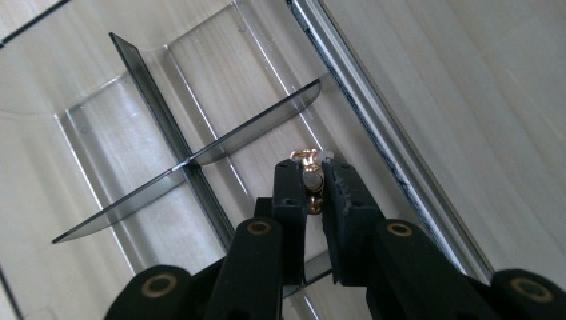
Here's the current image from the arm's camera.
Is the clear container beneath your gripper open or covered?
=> It looks open, with nothing covering its compartments.
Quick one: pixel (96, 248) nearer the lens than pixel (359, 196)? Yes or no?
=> no
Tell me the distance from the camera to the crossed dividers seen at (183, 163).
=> approximately 107 millimeters
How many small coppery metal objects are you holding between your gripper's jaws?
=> Just one
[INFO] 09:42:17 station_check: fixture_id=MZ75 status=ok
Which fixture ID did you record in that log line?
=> MZ75
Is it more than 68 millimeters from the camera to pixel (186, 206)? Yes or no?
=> yes
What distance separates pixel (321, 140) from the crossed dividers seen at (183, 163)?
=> approximately 57 millimeters
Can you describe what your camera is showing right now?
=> My black gripper is holding a small shiny copper-coloured object over a clear plastic container with crossed dark translucent dividers, on a pale wood-grain surface.
